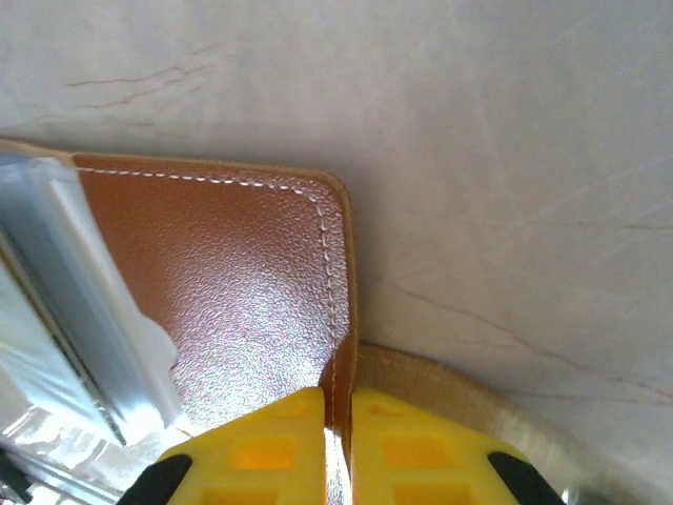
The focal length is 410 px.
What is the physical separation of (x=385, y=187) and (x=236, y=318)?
0.049m

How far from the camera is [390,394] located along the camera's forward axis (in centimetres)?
9.1

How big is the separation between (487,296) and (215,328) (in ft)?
0.210

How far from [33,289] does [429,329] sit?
0.120 m

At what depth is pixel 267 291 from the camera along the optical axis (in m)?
0.088

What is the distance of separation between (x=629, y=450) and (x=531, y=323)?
3.4 centimetres

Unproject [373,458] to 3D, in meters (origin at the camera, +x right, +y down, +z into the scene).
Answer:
(0.006, 0.031, 0.062)

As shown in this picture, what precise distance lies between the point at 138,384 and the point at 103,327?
0.023 meters

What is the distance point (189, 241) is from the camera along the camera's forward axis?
88 mm

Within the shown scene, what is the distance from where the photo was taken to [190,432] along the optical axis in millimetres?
136

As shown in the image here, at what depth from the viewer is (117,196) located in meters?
0.089

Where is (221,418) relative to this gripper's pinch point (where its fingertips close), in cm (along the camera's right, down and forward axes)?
(-3.5, 1.5, 3.3)

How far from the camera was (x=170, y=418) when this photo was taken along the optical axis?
136 millimetres

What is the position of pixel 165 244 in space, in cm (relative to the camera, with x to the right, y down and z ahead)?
(-3.7, -0.2, 9.1)

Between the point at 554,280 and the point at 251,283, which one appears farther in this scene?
the point at 251,283

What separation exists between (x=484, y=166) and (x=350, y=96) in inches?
0.88

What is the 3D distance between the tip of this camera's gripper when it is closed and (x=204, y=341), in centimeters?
3.9

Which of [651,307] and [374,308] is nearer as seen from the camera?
[651,307]

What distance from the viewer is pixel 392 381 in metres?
0.089

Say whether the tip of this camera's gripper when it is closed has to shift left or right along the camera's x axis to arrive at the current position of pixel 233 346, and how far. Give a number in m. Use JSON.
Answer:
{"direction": "left", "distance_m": 0.026}

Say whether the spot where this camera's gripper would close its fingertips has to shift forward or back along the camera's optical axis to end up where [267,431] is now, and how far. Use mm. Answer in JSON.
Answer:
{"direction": "back", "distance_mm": 22}

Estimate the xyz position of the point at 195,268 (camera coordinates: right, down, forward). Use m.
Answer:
(-0.031, 0.003, 0.093)

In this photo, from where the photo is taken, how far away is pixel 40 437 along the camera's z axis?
0.245 metres

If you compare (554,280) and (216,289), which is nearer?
(554,280)

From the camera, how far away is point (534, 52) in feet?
0.165
